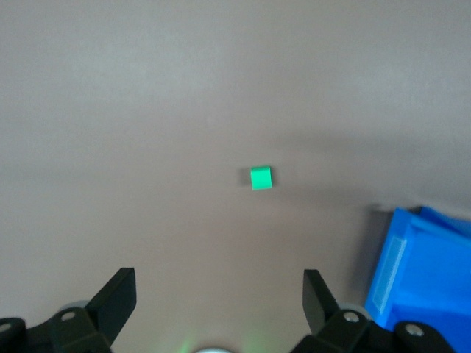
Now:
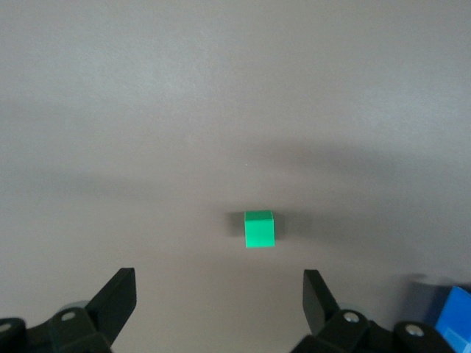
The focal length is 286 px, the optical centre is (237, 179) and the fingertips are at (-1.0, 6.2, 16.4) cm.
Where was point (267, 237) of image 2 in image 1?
[266, 183]
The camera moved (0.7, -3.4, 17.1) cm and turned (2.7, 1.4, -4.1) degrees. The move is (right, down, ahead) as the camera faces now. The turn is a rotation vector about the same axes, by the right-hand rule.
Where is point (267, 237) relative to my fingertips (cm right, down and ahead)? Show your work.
Same point in image 1: (266, 183)
Lens distortion: small
Without the rotation = (266, 183) rotated by (-2.7, -1.4, 4.1) degrees = (258, 198)
Disparity in y = 198 - 237 = -39 px
Pixels from centre = 198 - 179 = 19 px
Depth = (focal length × move down - pixels from centre × move ahead) / disparity = (286 × (-3.4) - 19 × 17.1) / (-39) = (-972.4 - 324.9) / (-39) = -1297.3 / (-39) = 33.3 cm
Right of the camera = (x - centre x) × depth / focal length = (267 - 237) × 33.3 / 286 = 3.5 cm
Down from the camera = (y - centre y) × depth / focal length = (237 - 179) × 33.3 / 286 = 6.8 cm
Offset = (right, down, depth) - fingertips = (3.5, 6.8, 33.3) - (-1.0, 6.2, 16.4) = (4.5, 0.6, 16.9) cm
Would closing now pinch that exact spot? no
